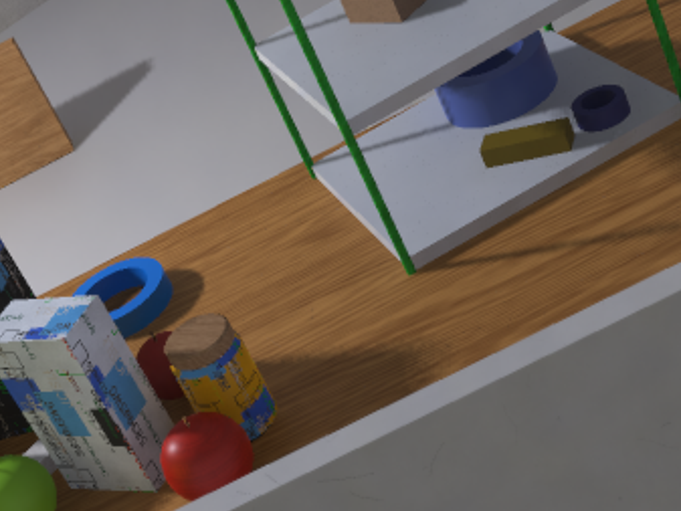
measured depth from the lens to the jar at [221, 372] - 3.9 ft.
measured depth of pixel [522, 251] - 4.3 ft.
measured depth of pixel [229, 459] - 3.8 ft.
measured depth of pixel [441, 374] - 4.0 ft.
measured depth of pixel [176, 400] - 4.4 ft.
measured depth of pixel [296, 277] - 4.7 ft.
